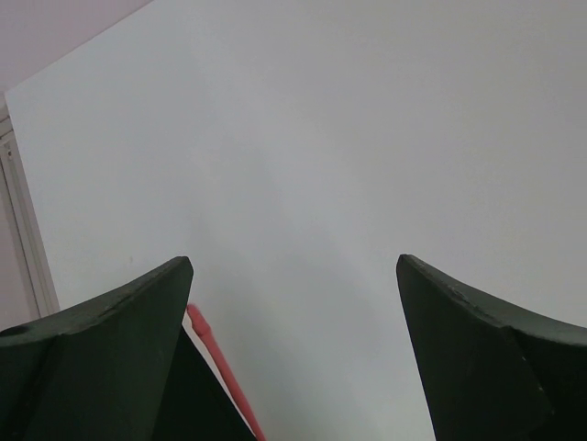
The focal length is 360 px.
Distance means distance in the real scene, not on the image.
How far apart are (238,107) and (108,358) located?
406 mm

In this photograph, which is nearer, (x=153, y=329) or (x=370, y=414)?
(x=153, y=329)

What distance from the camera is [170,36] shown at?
511 millimetres

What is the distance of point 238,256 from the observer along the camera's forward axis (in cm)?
39.4

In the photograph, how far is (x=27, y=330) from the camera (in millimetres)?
76

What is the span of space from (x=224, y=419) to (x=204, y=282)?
139 mm

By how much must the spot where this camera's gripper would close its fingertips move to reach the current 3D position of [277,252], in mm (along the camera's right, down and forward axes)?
(-19, 13, 238)

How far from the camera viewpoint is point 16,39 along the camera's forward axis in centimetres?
50.8

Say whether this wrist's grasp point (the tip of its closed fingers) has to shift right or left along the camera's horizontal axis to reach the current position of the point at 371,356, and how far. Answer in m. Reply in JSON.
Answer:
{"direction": "right", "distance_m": 0.074}

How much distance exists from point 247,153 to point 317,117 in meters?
0.09

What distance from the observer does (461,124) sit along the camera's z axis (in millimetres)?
388

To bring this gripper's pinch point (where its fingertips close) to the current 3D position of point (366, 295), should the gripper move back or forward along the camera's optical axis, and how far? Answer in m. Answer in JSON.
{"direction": "forward", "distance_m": 0.208}

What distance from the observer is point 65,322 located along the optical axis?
0.268 ft

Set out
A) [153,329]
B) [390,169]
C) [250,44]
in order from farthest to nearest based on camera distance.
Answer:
[250,44]
[390,169]
[153,329]

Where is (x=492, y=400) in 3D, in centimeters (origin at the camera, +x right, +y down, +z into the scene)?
(4.3, 3.9, 7.8)

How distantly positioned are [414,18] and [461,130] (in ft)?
0.53

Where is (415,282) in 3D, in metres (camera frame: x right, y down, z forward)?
(0.043, 0.021, 0.128)

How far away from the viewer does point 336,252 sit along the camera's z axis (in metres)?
0.38

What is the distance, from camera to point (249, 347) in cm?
36.5

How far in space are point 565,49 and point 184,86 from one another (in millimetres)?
453

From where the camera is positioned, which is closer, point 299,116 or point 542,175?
point 542,175

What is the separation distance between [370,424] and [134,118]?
460mm

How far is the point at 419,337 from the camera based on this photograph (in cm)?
12.4

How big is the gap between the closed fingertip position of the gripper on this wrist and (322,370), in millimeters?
234

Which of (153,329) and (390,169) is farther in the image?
(390,169)

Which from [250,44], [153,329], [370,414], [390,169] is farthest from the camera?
[250,44]

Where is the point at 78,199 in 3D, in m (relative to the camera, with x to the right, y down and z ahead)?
(-0.282, -0.030, 0.459)
